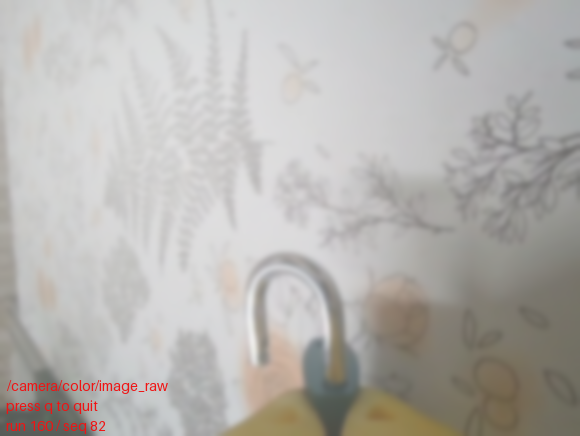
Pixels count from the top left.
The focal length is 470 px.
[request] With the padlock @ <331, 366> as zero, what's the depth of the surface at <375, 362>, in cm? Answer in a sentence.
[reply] It's 2.2 centimetres farther away.
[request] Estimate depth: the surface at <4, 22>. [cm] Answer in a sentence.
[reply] It's about 48.1 centimetres away.
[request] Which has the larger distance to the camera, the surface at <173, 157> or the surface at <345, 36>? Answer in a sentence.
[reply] The surface at <173, 157> is further.
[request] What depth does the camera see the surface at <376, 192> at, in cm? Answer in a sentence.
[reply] The surface at <376, 192> sits about 10.5 centimetres away.
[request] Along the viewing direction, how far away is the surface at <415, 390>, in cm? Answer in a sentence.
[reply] That's 9.8 centimetres.
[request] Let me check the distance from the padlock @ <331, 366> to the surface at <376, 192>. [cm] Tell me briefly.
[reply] Close to 4.0 centimetres.
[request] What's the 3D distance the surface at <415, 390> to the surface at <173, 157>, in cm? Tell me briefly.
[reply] Around 13.2 centimetres.
